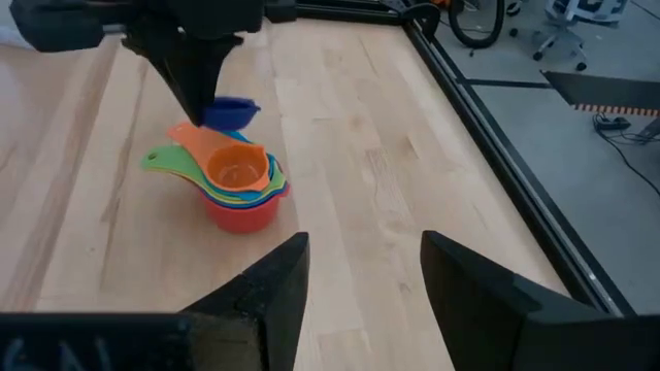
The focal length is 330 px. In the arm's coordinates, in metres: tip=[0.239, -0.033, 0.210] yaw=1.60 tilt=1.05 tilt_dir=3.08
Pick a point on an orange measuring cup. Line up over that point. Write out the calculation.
Orange measuring cup: at (230, 159)
Spot straight below the gripper: below the picture
Offset right in the picture ≈ -0.088 m
Offset up in the picture ≈ 0.178 m
Picture right, in the arm's axes = (cos(yaw), sin(yaw)) = (cos(1.60), sin(1.60)) = (-0.029, 1.000)
Picture up, in the arm's axes = (-sin(yaw), cos(yaw)) = (-1.000, -0.029)
Move = offset right · picture right + offset up · picture up = -0.088 · (-0.029, 1.000) + 0.178 · (-1.000, -0.029) = (-0.175, -0.093) m
New position = tip + move = (0.239, -0.033) + (-0.175, -0.093) = (0.064, -0.126) m
Distance to move = √((-0.175)² + (-0.093)²) = 0.198 m
Lined up to begin with (within 0.02 m)? 0.198 ≥ 0.02, so no
